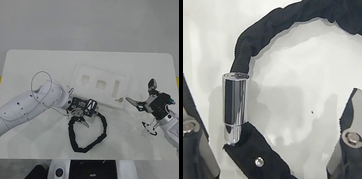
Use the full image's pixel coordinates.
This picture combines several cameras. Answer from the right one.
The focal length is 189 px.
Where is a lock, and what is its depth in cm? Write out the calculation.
Location: (235, 108)
Endpoints: (223, 108), (245, 108)
Size in the image = 245 - 223 = 22 px
Real size ~ 1.5 cm
Distance from the camera = focal length * real size / size in the image = 189 * 1.5 / 22 = 12.9 cm
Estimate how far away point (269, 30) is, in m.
0.166
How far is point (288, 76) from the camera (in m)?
0.172
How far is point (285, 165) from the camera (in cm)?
14.2
